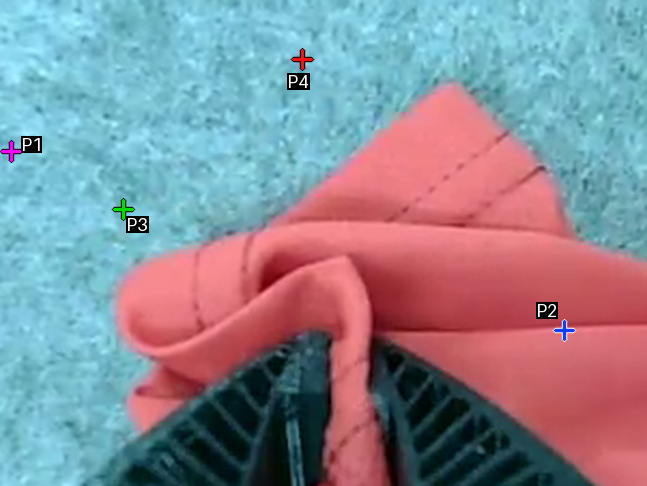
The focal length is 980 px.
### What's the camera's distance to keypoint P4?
roughly 13.9cm

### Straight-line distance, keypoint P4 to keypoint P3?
roughly 3.3cm

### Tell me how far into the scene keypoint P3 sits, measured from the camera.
roughly 13.7cm

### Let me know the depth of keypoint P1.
roughly 13.6cm

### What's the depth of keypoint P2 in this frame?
roughly 13.3cm

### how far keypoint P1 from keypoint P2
roughly 7.9cm

